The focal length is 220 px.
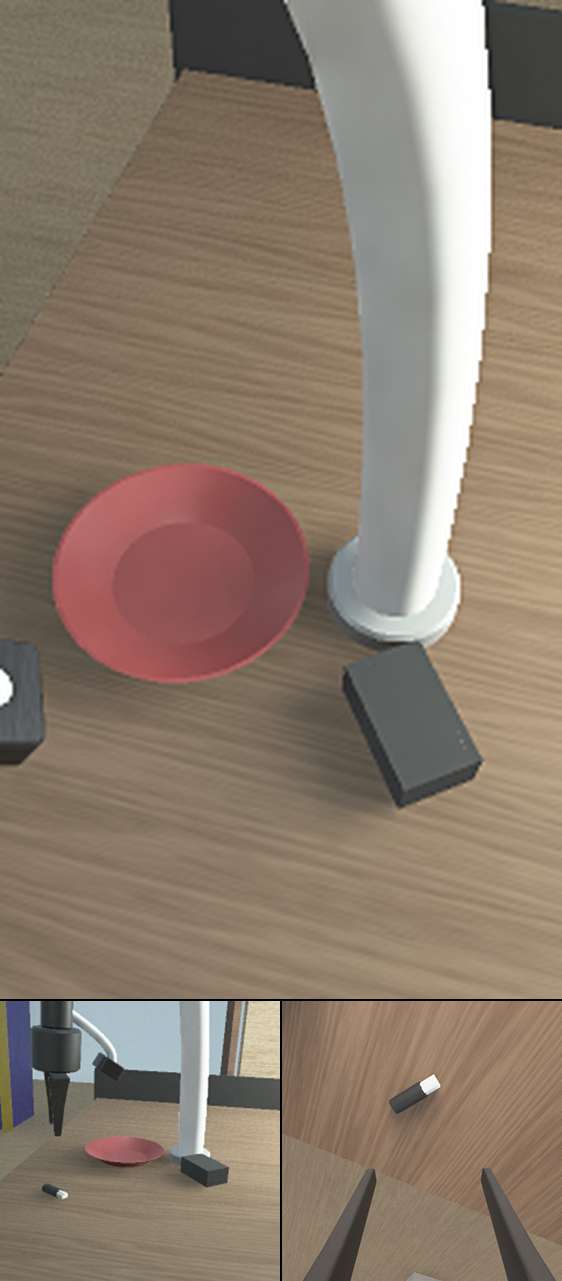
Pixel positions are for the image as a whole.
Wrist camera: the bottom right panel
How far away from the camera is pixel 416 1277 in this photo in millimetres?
1566

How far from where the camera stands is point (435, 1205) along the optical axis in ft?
3.974

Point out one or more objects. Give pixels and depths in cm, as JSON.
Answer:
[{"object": "plug", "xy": [414, 1094], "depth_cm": 20.9}]

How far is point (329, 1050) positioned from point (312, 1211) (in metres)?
1.339

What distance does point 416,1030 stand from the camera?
0.192 m

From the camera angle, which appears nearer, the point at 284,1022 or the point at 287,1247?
the point at 284,1022

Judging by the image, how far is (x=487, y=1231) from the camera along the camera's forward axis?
129.4cm

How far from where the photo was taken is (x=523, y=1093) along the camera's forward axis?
213mm

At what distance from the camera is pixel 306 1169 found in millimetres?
1149

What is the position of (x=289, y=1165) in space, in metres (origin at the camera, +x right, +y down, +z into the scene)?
(-0.667, 0.125, 1.146)

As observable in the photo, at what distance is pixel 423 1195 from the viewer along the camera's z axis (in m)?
1.179

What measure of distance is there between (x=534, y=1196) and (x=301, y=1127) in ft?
0.978

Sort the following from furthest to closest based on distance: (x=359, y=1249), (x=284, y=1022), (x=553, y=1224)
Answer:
(x=359, y=1249) → (x=553, y=1224) → (x=284, y=1022)

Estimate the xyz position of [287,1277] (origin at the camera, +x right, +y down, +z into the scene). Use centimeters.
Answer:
(-104.7, 107.4, 178.5)

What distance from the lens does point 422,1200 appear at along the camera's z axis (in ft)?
3.939

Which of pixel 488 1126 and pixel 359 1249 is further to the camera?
pixel 359 1249

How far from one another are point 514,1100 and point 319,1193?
1.258m

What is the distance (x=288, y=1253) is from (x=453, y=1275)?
1.174m
